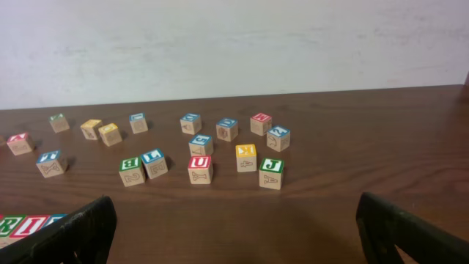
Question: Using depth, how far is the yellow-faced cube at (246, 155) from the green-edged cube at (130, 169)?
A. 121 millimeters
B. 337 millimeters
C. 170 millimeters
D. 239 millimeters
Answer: C.

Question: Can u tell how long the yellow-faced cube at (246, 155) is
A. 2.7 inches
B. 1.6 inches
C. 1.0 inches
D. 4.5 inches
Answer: B.

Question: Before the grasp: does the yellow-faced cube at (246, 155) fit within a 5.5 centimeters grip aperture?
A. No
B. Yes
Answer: B.

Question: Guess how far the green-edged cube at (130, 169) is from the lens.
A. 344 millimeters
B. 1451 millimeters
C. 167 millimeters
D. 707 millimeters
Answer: A.

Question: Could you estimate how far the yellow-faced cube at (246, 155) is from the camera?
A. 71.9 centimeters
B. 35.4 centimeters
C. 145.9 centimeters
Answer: B.

